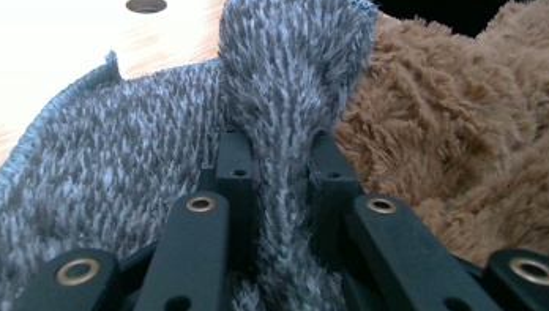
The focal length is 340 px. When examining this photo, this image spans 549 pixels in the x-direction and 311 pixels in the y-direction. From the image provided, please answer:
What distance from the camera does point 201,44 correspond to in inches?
14.18

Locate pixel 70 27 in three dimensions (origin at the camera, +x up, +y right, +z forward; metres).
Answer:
(0.137, -0.219, 0.352)

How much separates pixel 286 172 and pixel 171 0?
1.357 ft

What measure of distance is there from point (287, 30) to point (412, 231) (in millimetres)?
75

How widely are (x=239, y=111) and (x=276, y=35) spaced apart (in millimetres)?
28

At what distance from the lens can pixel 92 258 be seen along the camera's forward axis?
6.2 centimetres

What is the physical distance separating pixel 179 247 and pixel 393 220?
4.4 cm

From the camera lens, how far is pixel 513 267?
6.4cm

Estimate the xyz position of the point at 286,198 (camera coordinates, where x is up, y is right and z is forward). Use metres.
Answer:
(-0.011, 0.003, 0.091)

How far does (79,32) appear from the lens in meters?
0.35

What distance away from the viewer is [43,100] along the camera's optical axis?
0.882ft

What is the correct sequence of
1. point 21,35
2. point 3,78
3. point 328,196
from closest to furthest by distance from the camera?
1. point 328,196
2. point 3,78
3. point 21,35

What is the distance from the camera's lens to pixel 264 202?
3.63 inches

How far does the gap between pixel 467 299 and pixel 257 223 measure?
0.167ft

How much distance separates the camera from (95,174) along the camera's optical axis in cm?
12.5

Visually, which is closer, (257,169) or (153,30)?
(257,169)

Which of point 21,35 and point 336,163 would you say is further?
point 21,35

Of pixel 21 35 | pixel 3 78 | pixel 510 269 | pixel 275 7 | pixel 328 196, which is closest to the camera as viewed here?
pixel 510 269

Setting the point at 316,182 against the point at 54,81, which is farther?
the point at 54,81

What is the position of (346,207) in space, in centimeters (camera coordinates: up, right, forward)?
(-1.3, 1.7, 8.6)

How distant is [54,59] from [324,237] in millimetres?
334

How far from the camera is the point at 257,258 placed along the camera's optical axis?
0.09m

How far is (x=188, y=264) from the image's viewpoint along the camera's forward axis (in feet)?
0.19
